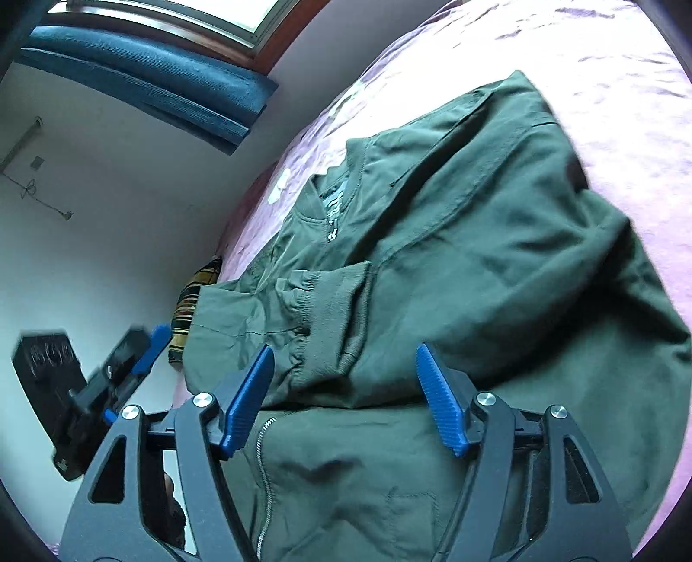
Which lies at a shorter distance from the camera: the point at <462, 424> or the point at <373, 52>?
That would be the point at <462, 424>.
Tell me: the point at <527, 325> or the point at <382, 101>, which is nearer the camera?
Pretty sure it's the point at <527, 325>.
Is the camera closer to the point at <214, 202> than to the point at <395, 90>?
No
